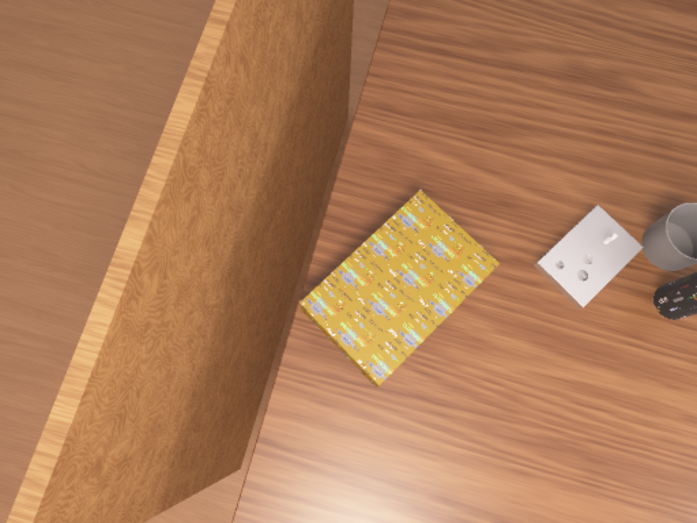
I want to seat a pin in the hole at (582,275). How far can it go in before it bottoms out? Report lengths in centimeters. 1.5
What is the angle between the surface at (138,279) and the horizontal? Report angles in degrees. 90
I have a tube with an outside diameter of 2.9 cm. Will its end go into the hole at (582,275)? nope
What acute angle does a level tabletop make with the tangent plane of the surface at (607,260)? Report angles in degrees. 0
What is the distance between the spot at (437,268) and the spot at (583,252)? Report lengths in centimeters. 22.9
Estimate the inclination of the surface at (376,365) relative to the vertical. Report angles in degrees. 90
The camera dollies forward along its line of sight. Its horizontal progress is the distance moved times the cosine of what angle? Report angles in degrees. 75
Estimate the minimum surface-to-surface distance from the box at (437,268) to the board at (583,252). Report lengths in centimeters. 6.8
